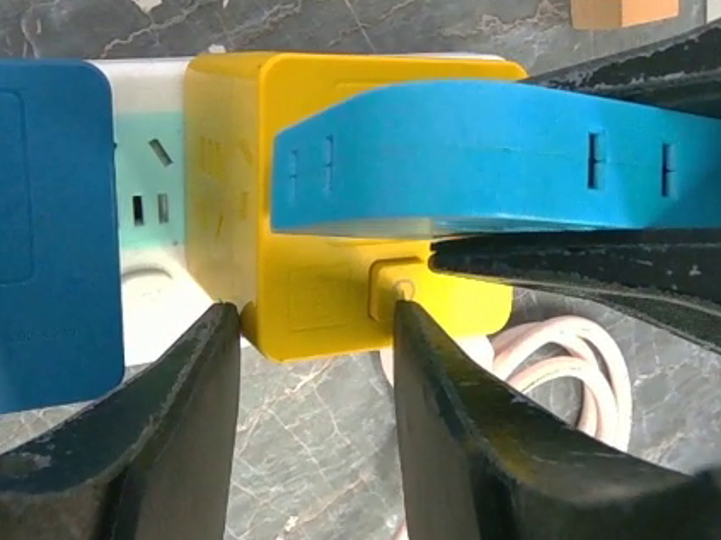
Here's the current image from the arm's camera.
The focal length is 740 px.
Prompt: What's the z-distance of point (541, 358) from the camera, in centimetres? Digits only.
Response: 29.0

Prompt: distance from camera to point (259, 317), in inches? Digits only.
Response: 5.5

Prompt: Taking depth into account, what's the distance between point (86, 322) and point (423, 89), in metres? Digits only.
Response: 0.073

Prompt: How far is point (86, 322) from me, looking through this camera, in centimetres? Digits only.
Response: 12.5

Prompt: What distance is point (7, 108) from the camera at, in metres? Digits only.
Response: 0.110

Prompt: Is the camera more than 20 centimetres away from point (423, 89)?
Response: no

